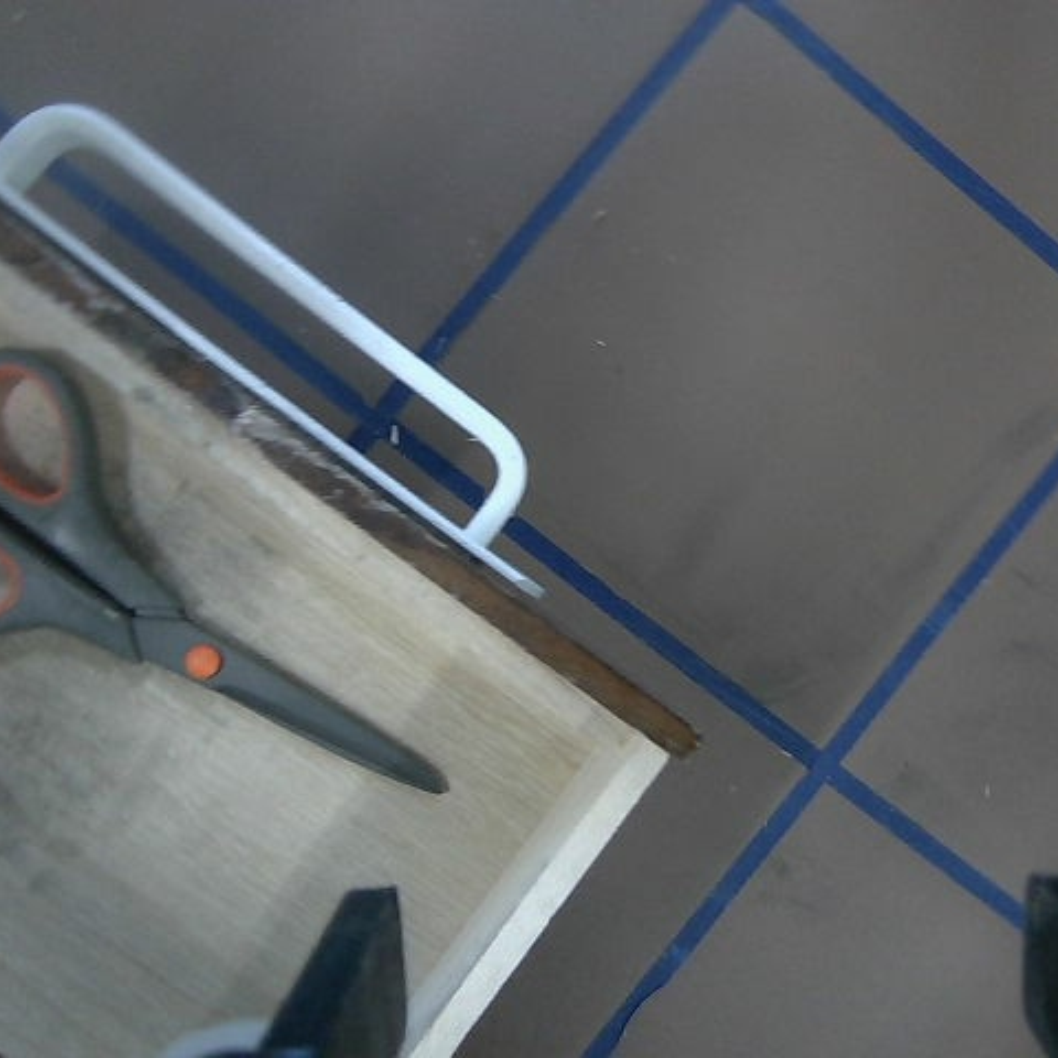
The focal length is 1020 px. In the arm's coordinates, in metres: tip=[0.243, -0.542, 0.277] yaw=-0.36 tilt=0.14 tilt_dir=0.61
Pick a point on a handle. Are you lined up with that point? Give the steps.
Handle: at (56, 131)
Spot straight below the gripper: (645, 754)
Gap right in the picture ≈ -0.153 m
Gap up in the picture ≈ 0.167 m
Picture right, in the arm's axes = (cos(yaw), sin(yaw)) = (cos(-0.36), sin(-0.36)) = (0.936, -0.352)
Picture up, in the arm's axes = (-sin(yaw), cos(yaw)) = (0.352, 0.936)
Move = gap right · picture right + gap up · picture up = -0.153 · (0.936, -0.352) + 0.167 · (0.352, 0.936) = (-0.084, 0.210) m
Target = tip + move = (0.243, -0.542) + (-0.084, 0.210) = (0.159, -0.332) m
Length of the move = √((-0.084)² + 0.210²) = 0.226 m
Lined up (within 0.02 m)? 0.226 ≥ 0.02, so no
